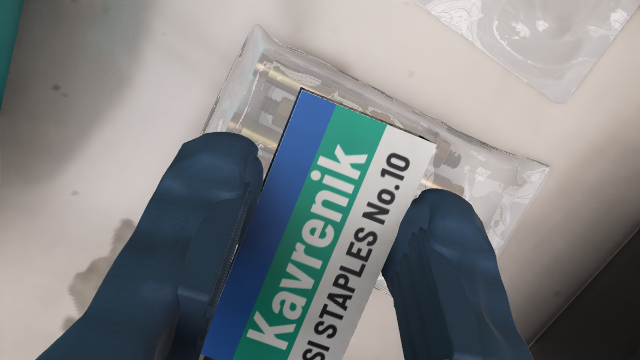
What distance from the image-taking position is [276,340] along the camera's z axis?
0.12m

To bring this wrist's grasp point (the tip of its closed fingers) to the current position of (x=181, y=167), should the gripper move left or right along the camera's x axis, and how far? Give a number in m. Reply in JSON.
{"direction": "left", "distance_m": 0.025}

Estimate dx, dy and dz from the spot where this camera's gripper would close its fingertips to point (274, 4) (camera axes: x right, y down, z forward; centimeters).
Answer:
(-1.6, -6.5, 8.2)

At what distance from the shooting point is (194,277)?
0.284 ft

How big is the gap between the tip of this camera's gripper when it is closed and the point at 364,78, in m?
0.10

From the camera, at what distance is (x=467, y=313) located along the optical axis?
9.7 centimetres

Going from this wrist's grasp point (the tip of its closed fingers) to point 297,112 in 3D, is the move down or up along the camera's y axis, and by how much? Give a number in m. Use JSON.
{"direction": "up", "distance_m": 0.019}

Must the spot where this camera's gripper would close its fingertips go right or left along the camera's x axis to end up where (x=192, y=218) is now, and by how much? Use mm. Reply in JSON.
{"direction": "left", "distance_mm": 21}

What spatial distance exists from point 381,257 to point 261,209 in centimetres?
2.5

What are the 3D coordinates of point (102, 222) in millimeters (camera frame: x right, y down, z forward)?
(-79, 16, 222)

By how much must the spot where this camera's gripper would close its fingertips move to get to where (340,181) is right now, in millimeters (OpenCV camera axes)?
(3, -6, -7)

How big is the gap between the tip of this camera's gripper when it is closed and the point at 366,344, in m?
0.13

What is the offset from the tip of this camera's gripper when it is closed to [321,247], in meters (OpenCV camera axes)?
(-0.001, 0.007, -0.005)

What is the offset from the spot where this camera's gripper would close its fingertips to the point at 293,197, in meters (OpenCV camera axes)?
(-0.006, -0.003, -0.007)

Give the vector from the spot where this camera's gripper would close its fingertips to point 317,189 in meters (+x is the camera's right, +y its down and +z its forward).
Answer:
(-0.002, -0.004, -0.007)

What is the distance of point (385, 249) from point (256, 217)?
2.6cm

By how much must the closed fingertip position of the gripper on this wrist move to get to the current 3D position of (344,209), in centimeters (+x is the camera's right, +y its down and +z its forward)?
(0.4, 0.0, -0.6)

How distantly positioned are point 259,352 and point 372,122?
0.05 metres

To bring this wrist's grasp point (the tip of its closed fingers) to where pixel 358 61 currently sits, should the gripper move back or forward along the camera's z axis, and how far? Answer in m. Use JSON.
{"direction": "forward", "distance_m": 0.088}

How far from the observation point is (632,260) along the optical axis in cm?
21.7
